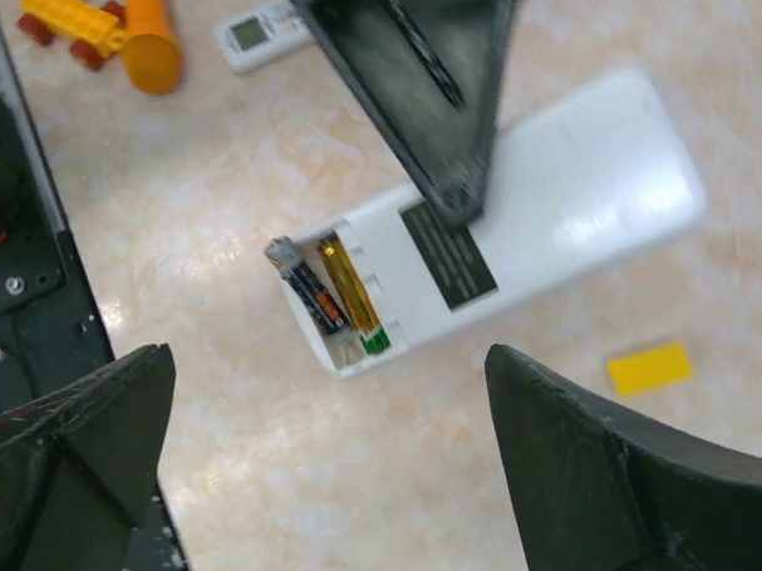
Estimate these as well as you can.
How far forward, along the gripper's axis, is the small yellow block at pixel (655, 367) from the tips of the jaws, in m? 0.109 m
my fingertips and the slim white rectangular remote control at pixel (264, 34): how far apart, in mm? 396 mm
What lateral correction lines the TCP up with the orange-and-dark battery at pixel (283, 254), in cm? Left by 1.5 cm
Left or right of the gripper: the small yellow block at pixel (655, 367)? Right
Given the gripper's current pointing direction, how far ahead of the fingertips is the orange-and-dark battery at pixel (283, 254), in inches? 1.7 in
